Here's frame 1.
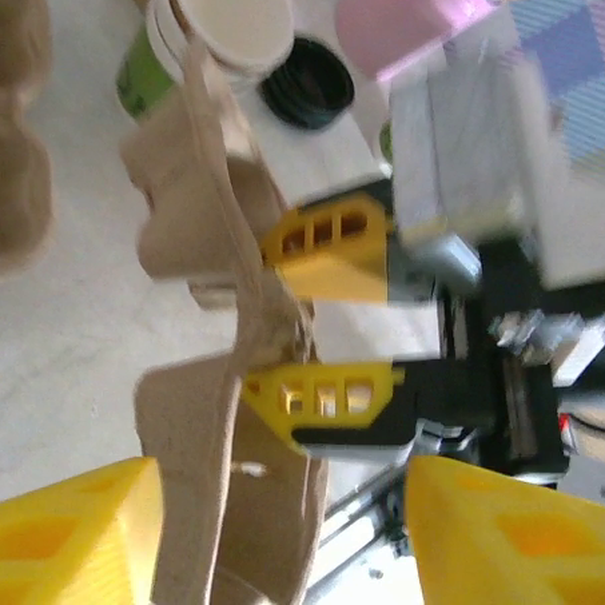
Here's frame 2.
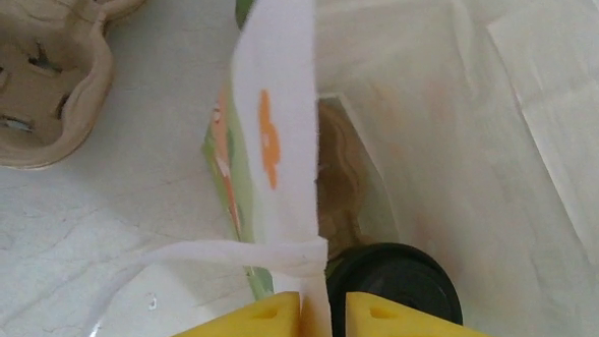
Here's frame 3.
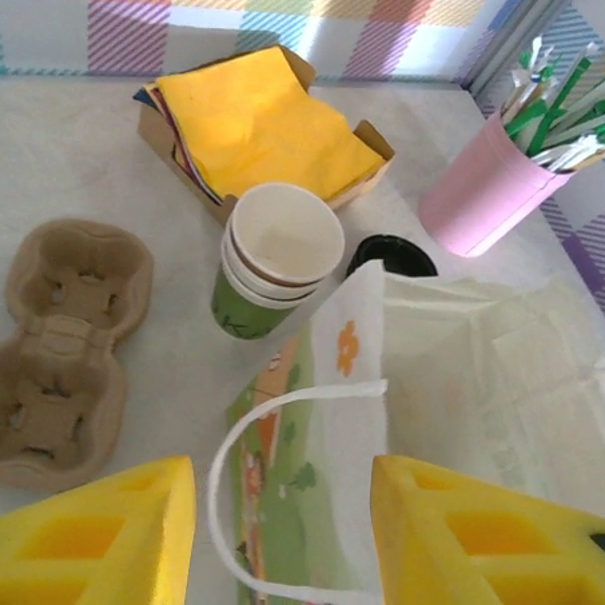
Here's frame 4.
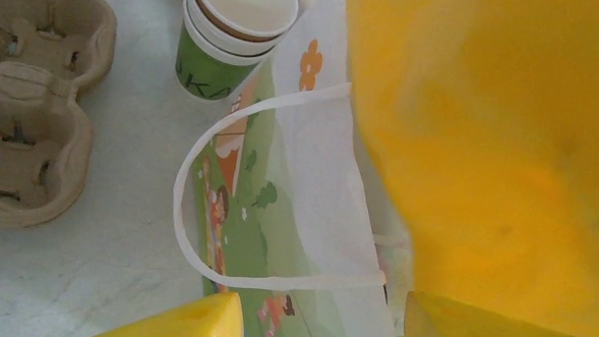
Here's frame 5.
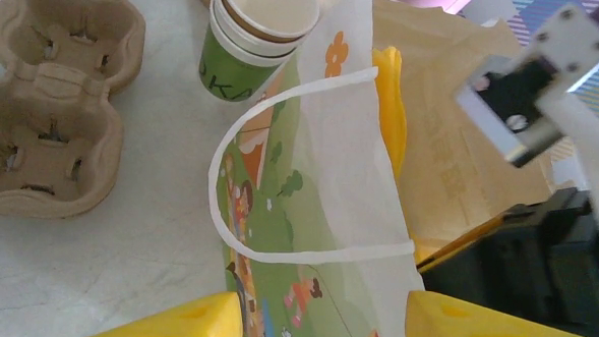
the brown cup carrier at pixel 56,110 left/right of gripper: left
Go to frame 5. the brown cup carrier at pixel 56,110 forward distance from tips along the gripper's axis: 23.2 centimeters
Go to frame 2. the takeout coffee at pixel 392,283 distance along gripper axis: 10.0 centimeters
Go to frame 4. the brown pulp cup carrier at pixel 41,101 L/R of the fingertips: left
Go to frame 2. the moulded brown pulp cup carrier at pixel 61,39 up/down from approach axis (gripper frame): up 3.1 centimeters
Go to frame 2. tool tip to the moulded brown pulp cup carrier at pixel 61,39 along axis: 20.4 centimeters
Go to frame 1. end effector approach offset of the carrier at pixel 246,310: 7.6 centimeters
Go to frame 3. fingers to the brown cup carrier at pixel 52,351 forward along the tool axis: 25.5 centimeters
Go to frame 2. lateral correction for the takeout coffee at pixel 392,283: right 3.9 centimeters
